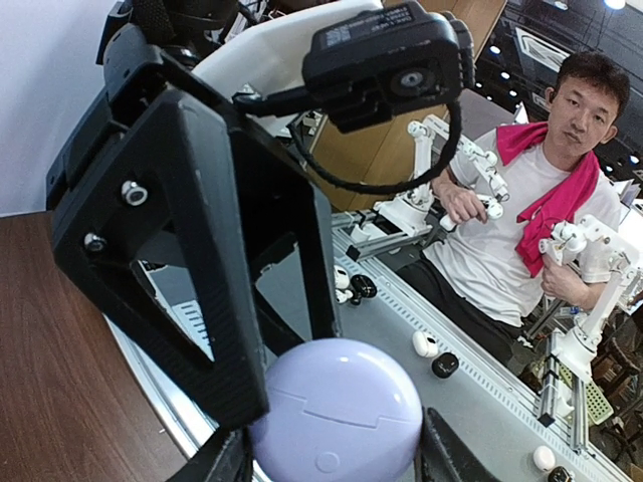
Question: Determine the distance from the point at (81, 167) to the case at pixel (337, 412). Answer in a sentence.
Answer: As the crow flies, the point at (81, 167) to the case at pixel (337, 412) is 104 mm.

Question: Identify whichever of the point at (285, 356) and the point at (574, 214) lies farther from the camera. Answer in a sentence.
Answer: Between the point at (285, 356) and the point at (574, 214), the greater distance from the camera belongs to the point at (574, 214).

Question: Find the distance between the point at (139, 310) and the camera. Answer in a sentence.
Answer: The point at (139, 310) is at a depth of 83 mm.

Question: Can you tell how far the case at pixel (337, 412) is from the camera? Answer in a sentence.
Answer: The estimated depth of the case at pixel (337, 412) from the camera is 79 mm.

